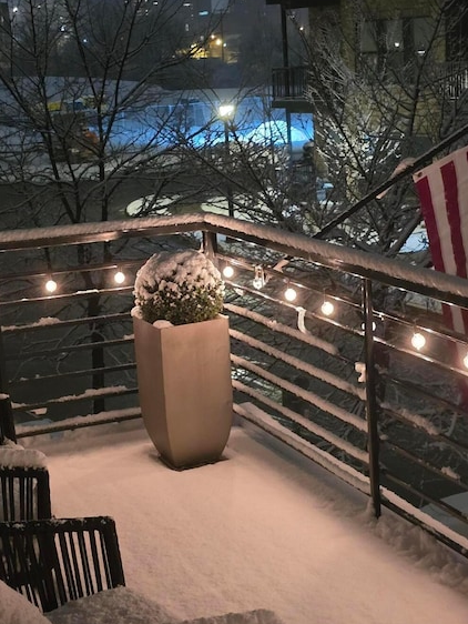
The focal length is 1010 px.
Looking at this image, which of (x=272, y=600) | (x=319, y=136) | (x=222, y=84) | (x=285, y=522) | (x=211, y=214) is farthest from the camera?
(x=222, y=84)

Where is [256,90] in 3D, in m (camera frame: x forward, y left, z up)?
(14.87, -0.34, 3.24)

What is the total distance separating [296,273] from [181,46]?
3.97 m

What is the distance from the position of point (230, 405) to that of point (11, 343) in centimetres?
1090

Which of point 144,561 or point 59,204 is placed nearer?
point 144,561

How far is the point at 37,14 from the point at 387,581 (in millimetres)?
10904

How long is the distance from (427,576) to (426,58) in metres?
9.22

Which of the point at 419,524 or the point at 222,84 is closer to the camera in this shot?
the point at 419,524

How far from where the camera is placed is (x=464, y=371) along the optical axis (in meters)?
3.58

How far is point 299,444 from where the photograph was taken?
4.95m

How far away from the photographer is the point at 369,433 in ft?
13.7

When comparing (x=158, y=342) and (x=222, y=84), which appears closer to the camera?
(x=158, y=342)

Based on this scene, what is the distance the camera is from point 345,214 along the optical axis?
5.86m

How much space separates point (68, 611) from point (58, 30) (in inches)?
451

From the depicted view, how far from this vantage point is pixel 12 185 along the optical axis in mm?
12808

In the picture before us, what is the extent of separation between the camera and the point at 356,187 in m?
12.2

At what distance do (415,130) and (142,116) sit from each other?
3655mm

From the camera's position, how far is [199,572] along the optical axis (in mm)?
3822

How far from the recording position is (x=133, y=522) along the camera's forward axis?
14.2ft

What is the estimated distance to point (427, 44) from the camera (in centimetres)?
1233

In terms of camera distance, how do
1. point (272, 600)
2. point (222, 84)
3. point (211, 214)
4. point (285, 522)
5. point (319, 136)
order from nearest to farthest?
point (272, 600) → point (285, 522) → point (211, 214) → point (319, 136) → point (222, 84)

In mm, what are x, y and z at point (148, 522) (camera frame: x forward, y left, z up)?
(4322, 371, -908)

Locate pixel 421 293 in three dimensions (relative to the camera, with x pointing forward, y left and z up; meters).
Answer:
(3.60, -0.68, 0.07)
